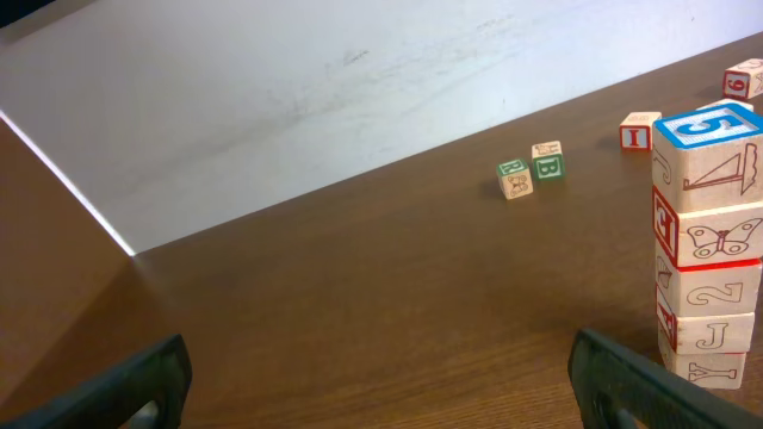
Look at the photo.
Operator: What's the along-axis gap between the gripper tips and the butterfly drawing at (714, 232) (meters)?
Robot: 0.070 m in the pointing direction.
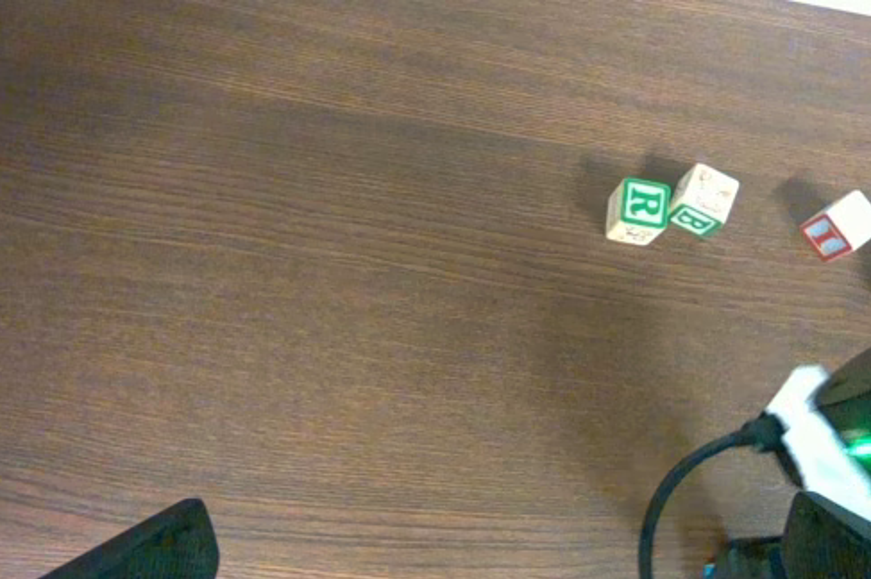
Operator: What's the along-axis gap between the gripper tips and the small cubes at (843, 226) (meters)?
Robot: 0.289 m in the pointing direction.
